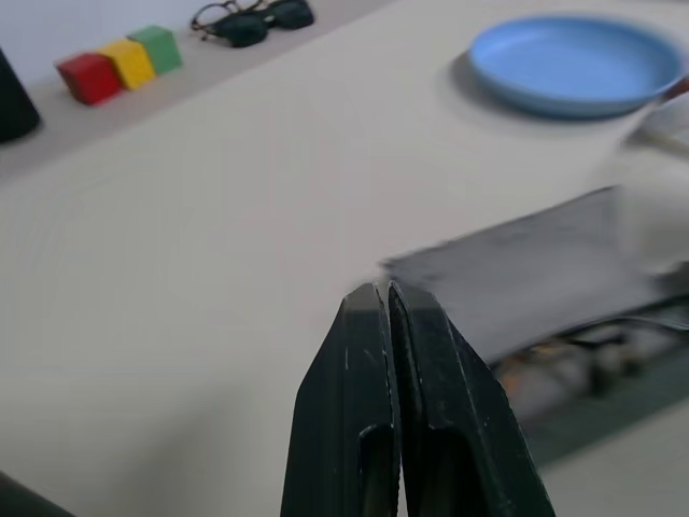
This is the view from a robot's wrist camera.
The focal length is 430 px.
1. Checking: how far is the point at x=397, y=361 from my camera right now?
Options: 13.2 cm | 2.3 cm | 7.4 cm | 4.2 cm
7.4 cm
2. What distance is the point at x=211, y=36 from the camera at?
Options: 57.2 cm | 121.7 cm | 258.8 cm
57.2 cm
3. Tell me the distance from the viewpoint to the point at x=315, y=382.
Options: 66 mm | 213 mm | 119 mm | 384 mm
66 mm
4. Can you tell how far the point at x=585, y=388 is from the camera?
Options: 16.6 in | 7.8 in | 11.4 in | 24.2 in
7.8 in
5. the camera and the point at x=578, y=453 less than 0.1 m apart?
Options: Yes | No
No
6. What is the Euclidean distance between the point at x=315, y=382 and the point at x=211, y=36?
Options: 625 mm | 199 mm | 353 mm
625 mm
